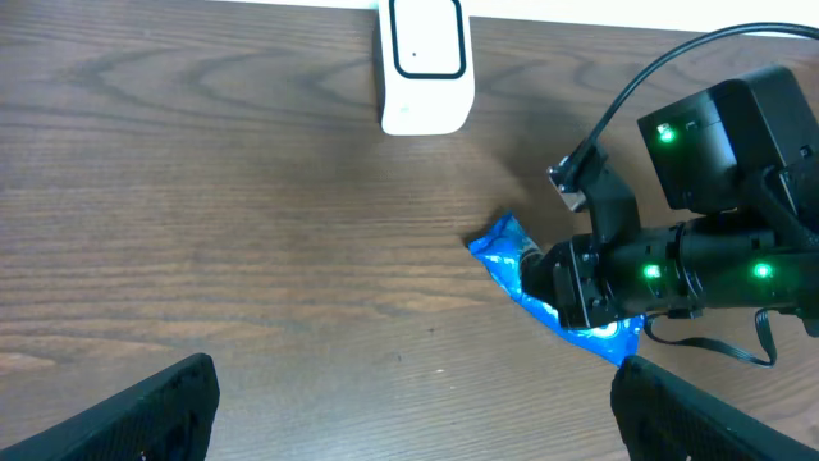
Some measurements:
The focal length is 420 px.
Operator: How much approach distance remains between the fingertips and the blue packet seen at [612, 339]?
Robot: 9.1 inches
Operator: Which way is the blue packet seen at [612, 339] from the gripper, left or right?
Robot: right
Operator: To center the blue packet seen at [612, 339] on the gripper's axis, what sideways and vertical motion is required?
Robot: right by 7.3 inches; down by 7.4 inches
